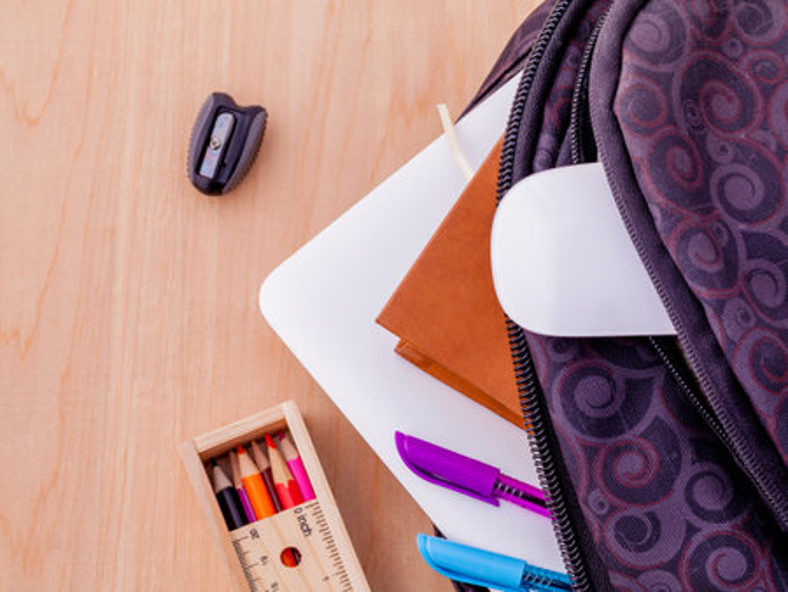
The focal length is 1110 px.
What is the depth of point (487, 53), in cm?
47.0
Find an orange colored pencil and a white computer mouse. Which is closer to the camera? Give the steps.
Orange colored pencil: pixel (254, 486), depth ≈ 43.0 cm
White computer mouse: pixel (571, 260), depth ≈ 34.4 cm
Depths: 34.4 < 43.0
Closer to the camera: white computer mouse
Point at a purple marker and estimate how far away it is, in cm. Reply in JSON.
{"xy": [468, 475], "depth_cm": 40.0}
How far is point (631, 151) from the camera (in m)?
0.334
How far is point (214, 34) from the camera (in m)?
0.467
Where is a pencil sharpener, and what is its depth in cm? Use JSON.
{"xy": [225, 144], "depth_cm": 45.0}
